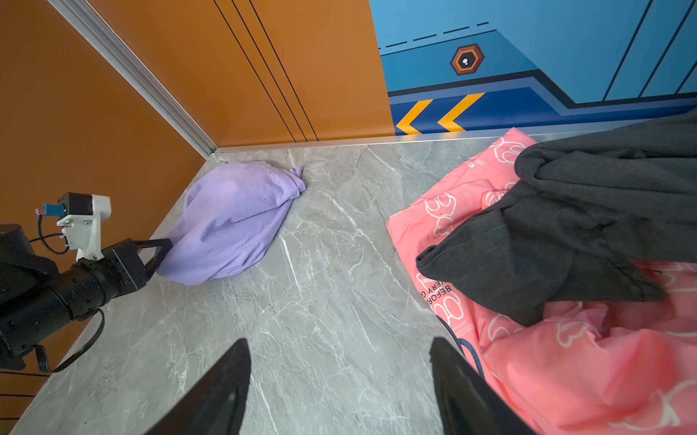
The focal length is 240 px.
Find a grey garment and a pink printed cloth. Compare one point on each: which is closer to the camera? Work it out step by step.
Grey garment: at (599, 206), depth ≈ 21.3 cm
Pink printed cloth: at (596, 370), depth ≈ 14.4 cm
Depths: 14.4 < 21.3
Closer: pink printed cloth
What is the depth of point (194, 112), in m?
0.703
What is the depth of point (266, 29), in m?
0.447
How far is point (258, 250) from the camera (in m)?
0.450
